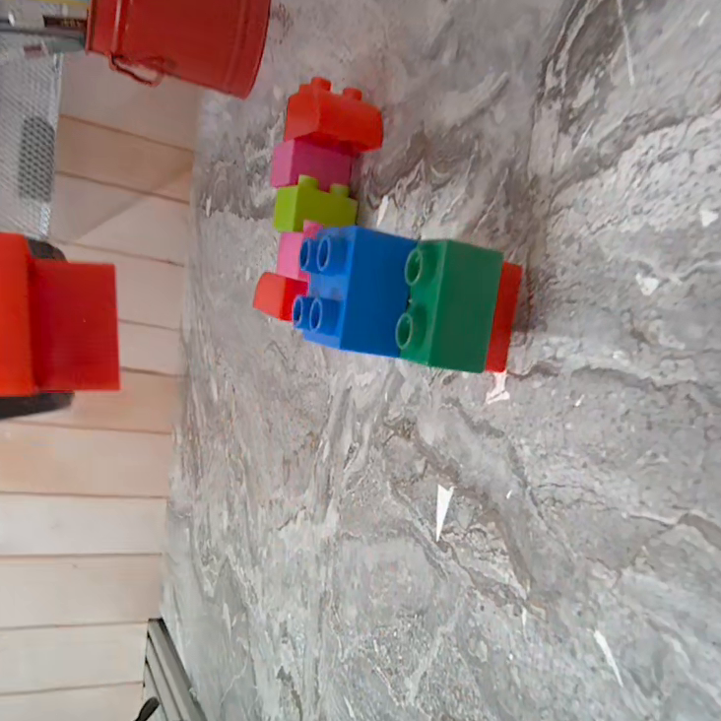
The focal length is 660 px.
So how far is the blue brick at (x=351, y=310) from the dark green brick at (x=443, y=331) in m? 0.027 m
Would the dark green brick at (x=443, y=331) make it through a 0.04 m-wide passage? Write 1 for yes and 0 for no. 1
